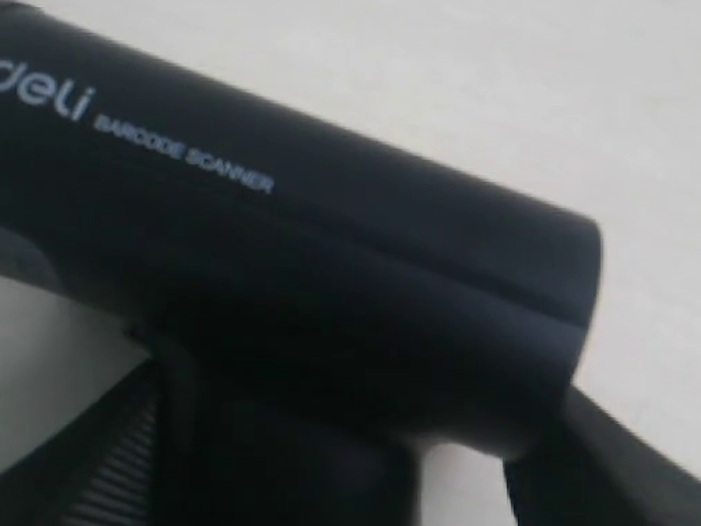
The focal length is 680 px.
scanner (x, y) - (248, 249)
